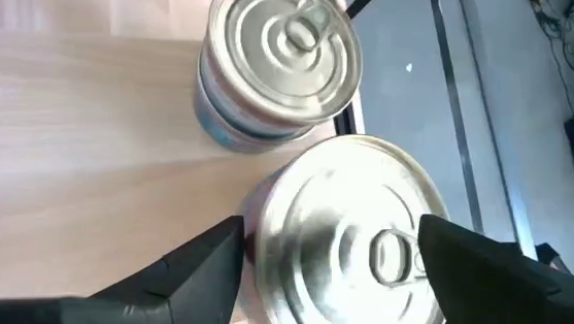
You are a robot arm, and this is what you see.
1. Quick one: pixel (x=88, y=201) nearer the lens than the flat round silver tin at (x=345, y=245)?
nope
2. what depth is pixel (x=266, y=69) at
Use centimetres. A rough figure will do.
17
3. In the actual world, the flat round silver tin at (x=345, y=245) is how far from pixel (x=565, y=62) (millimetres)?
2861
